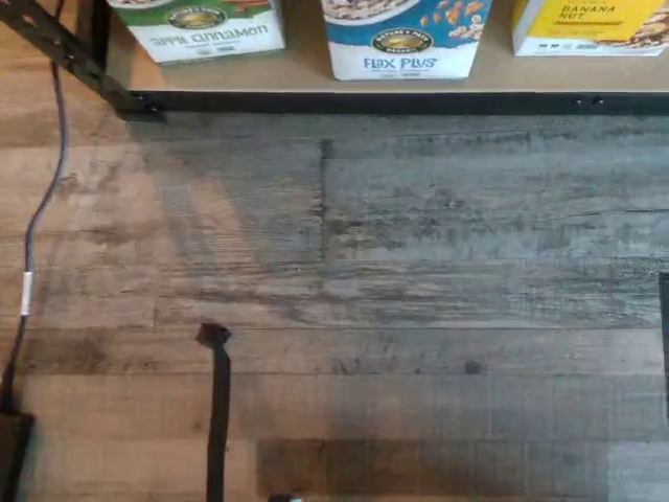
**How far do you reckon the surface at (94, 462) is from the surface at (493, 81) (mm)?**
Best guess: 559mm.

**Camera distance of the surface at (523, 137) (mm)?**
I'd estimate 664mm.

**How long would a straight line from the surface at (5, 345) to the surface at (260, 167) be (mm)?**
The distance is about 336mm.

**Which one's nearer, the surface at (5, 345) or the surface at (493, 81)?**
Going with the surface at (493, 81).

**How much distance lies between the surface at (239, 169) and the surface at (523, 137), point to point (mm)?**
Best guess: 303mm.

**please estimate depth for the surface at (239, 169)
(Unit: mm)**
I'd estimate 681mm.

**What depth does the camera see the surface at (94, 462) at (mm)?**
About 669mm.

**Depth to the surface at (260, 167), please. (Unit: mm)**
Maybe 680mm.

